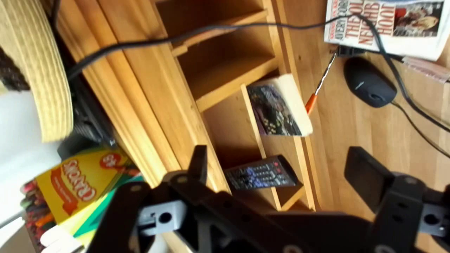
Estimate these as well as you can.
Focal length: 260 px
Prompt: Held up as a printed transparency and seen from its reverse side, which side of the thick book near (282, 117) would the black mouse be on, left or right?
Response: Left

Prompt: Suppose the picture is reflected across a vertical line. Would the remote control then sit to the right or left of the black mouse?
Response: Right

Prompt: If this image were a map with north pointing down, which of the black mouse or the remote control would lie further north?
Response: The remote control

